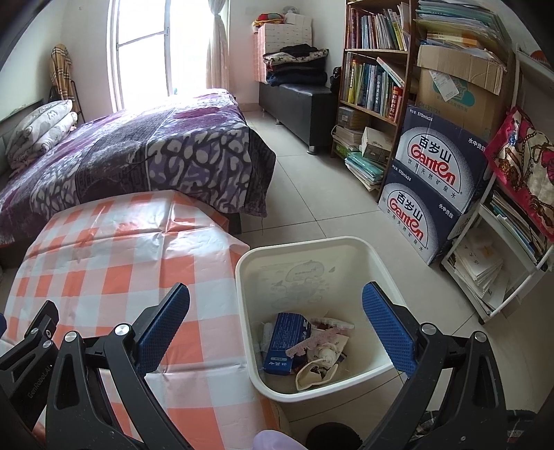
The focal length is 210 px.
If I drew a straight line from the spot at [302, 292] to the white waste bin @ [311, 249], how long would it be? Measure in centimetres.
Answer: 12.2 cm
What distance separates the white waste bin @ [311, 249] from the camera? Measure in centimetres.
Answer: 34.2 cm
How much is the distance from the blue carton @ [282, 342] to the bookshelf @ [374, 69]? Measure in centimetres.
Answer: 110.7 cm
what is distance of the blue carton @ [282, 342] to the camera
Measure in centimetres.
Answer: 38.3 cm
